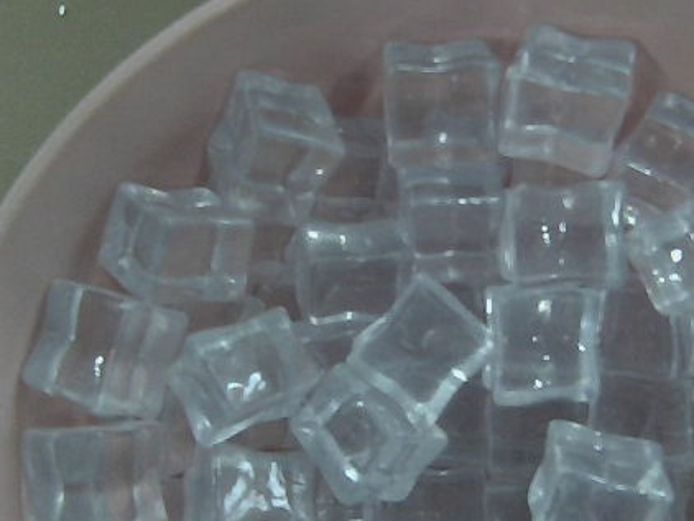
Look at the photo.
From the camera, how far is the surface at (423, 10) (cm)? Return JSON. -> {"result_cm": 15.6}
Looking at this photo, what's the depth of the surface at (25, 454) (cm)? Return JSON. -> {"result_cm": 15.4}
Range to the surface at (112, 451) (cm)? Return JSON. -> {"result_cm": 15.7}
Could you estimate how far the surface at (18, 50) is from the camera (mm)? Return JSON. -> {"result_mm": 267}
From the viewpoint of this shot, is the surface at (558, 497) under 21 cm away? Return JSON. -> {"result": true}
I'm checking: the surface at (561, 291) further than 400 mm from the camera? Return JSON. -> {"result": false}
